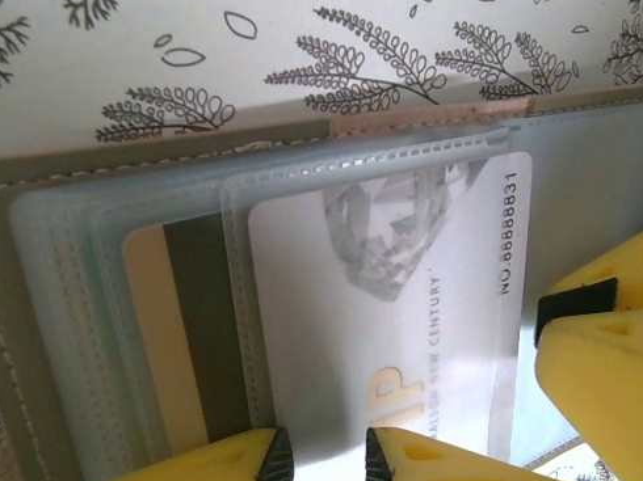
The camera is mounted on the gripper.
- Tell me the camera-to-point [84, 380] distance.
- About 7.7 centimetres.
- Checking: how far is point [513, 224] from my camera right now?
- About 10.4 centimetres.
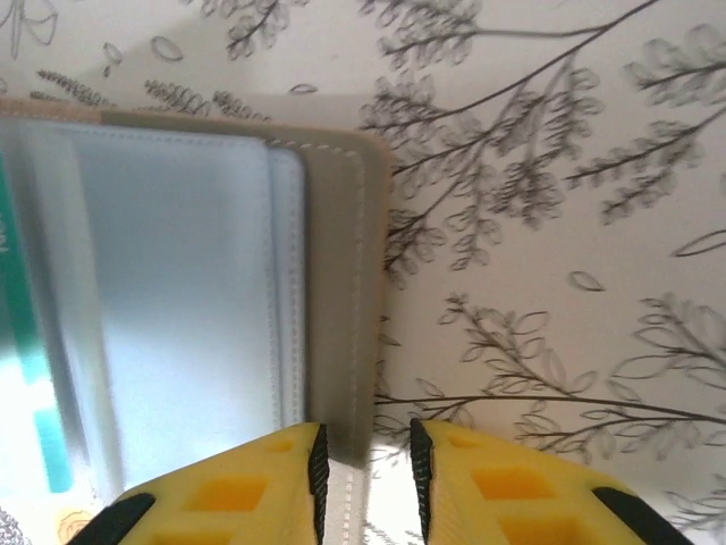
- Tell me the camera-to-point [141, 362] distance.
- About 10.4 centimetres.
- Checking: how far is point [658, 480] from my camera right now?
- About 8.0 centimetres.
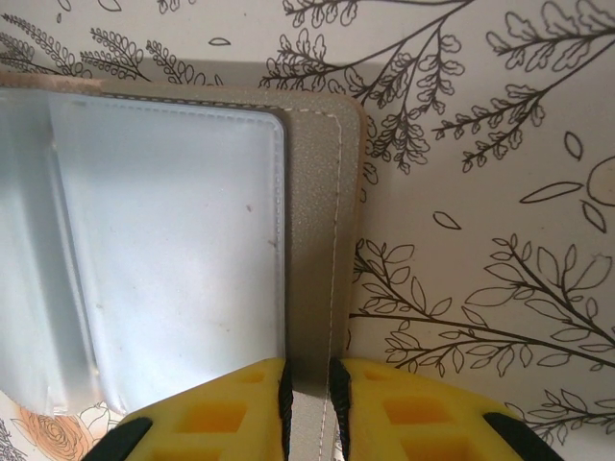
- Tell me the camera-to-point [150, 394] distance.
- About 11.4 centimetres.
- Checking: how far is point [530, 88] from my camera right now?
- About 6.1 centimetres.
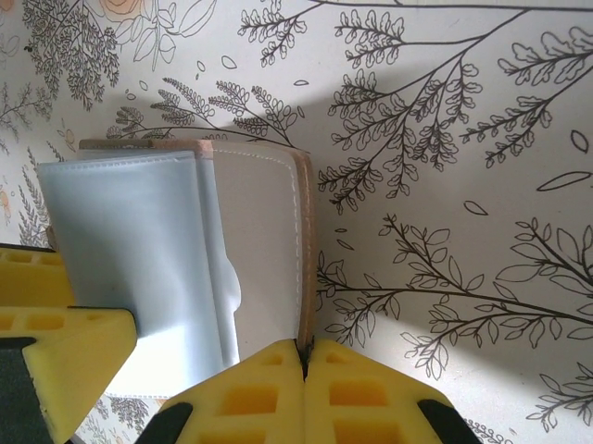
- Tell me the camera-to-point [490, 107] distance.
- About 7.9 centimetres.
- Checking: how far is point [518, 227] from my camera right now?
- About 8.2 centimetres.
